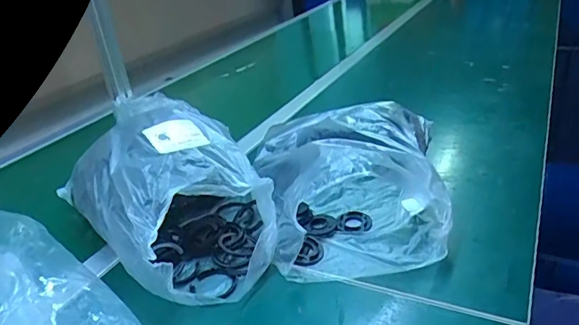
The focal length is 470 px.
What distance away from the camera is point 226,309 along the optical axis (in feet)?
1.541

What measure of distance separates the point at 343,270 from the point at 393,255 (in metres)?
0.059

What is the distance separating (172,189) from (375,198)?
26.6cm

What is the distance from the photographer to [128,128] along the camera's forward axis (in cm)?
59.5

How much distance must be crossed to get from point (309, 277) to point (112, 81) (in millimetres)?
777

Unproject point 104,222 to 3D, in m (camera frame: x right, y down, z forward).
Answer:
(-0.208, 0.068, 0.531)

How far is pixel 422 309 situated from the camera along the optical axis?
0.454m

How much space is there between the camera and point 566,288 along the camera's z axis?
2.734ft

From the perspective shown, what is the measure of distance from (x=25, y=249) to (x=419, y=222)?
17.75 inches

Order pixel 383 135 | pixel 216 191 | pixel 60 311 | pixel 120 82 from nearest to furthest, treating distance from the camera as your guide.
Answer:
1. pixel 60 311
2. pixel 216 191
3. pixel 383 135
4. pixel 120 82

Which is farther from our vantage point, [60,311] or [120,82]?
[120,82]

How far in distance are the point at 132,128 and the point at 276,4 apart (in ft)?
5.952

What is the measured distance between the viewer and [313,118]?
2.380 feet

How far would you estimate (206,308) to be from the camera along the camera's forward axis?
47.1 cm

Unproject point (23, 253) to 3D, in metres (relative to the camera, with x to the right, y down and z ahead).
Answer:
(-0.300, 0.102, 0.532)

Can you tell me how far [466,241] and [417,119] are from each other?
0.231 m

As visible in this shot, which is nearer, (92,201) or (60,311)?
(60,311)

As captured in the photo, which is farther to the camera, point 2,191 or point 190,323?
point 2,191

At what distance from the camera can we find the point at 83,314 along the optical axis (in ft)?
1.305

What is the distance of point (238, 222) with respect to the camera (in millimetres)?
608

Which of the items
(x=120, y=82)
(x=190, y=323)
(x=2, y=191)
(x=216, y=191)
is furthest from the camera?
(x=120, y=82)

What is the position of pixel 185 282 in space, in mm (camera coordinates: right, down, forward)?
(-114, 132, 515)

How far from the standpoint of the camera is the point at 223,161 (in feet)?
1.811
